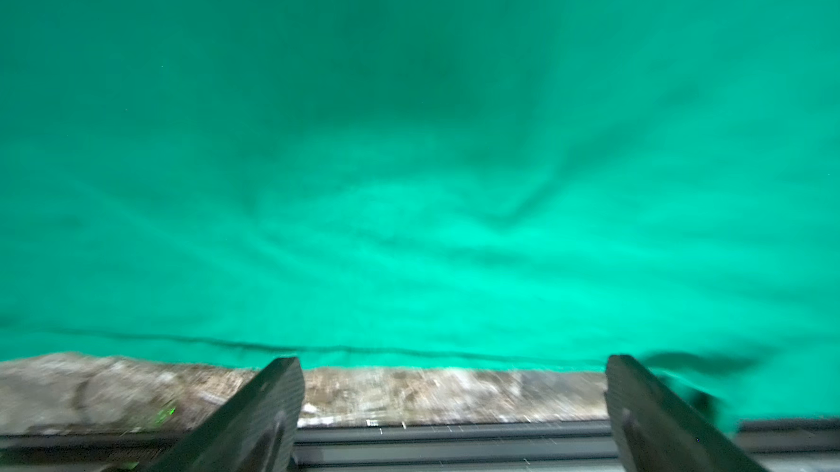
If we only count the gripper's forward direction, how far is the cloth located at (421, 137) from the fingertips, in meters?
0.051

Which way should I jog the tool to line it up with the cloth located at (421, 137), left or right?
left

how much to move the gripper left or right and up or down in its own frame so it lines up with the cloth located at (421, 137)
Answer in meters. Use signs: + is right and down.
(-0.011, -0.052)

